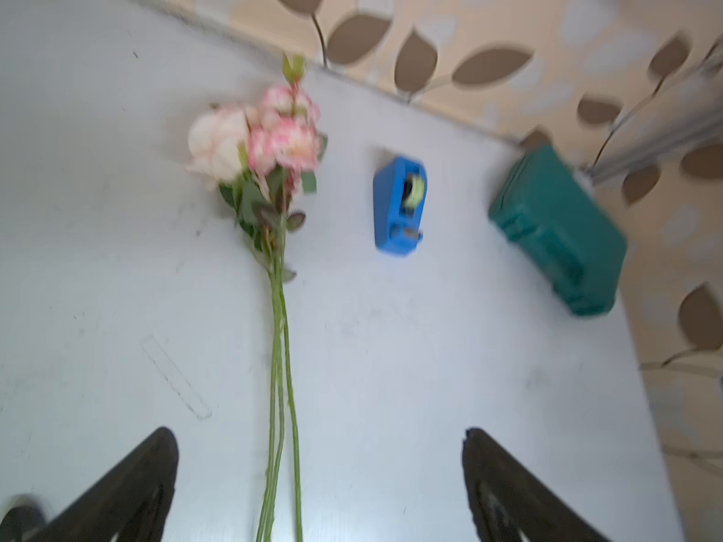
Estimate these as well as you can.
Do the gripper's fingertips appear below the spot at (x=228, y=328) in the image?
Yes
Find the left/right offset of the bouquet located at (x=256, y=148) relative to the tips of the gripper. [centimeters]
Left by 6.1 cm
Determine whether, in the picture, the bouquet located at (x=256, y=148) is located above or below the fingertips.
Above
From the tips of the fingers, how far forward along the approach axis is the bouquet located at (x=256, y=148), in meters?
About 0.250 m
